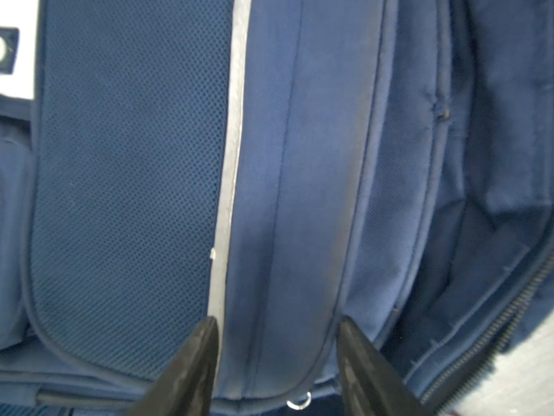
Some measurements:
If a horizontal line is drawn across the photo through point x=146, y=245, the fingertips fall below it.
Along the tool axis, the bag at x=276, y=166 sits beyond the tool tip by 1in.
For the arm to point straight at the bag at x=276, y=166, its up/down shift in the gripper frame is 2in up.
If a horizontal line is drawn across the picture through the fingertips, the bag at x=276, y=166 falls above it.
